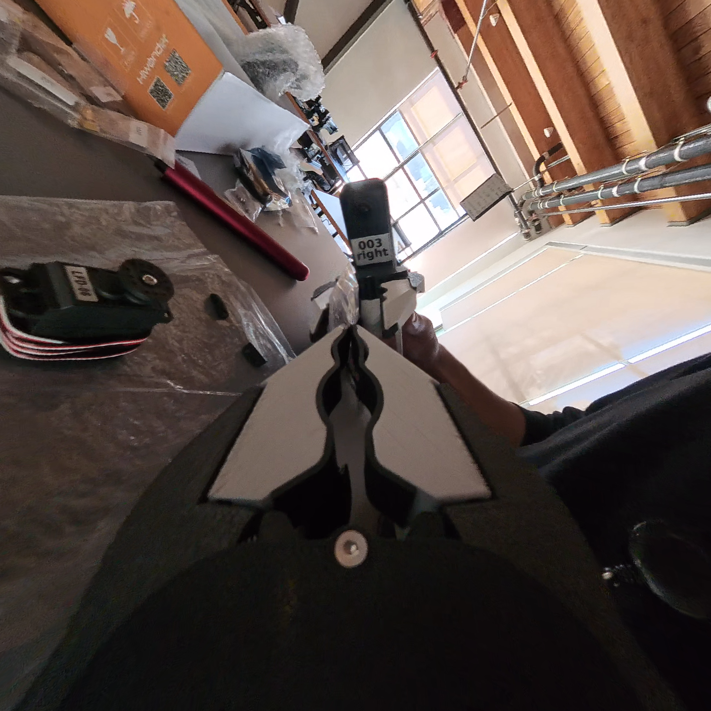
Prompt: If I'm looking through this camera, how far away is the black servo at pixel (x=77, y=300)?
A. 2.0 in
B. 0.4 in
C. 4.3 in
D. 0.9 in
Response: C

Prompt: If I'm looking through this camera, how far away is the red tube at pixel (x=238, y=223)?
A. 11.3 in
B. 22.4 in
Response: A

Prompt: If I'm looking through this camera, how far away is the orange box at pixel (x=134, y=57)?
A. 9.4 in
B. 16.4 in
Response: A

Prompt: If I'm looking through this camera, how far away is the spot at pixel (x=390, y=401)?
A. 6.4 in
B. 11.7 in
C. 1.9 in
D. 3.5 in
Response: D

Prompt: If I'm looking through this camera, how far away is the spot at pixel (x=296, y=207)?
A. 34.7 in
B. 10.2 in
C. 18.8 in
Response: C

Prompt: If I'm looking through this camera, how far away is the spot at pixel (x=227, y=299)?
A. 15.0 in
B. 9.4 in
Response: B

